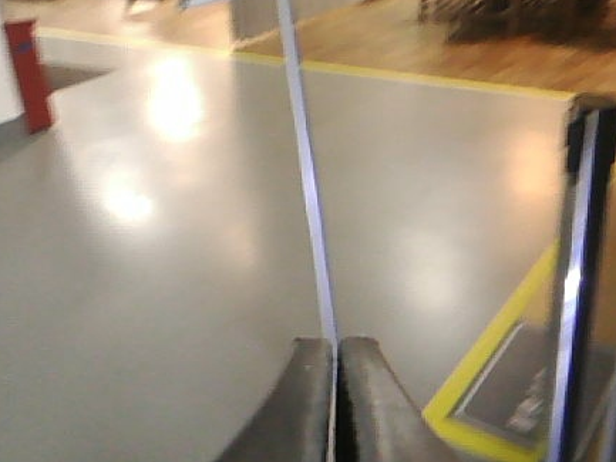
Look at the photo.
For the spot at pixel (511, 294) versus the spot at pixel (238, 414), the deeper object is the spot at pixel (511, 294).
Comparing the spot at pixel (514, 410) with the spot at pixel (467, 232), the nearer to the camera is the spot at pixel (514, 410).
